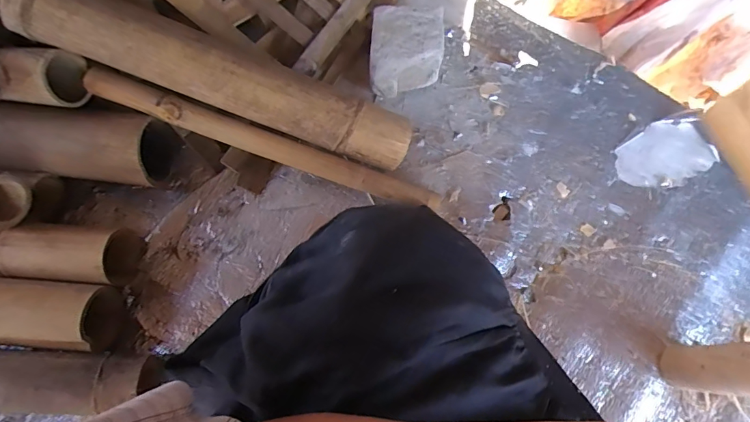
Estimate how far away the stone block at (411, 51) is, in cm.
69.4
